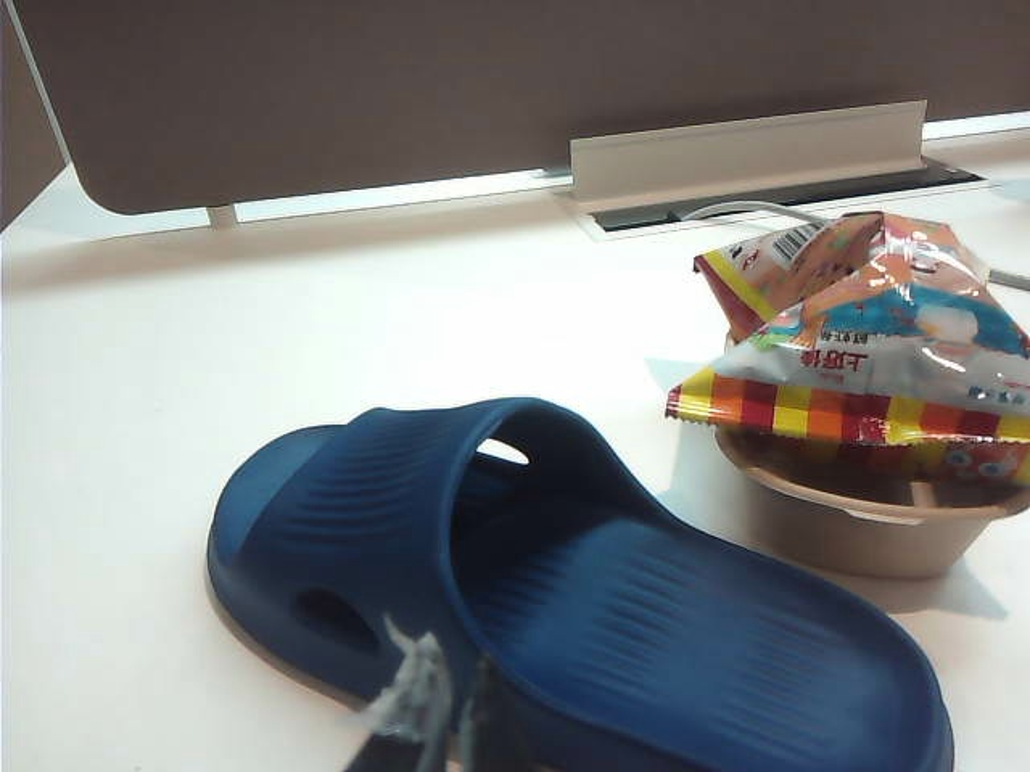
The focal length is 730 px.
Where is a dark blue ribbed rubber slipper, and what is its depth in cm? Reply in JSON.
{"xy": [564, 597], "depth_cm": 25.3}
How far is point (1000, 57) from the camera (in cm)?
75.8
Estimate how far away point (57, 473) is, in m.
0.366
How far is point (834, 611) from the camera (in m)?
0.240
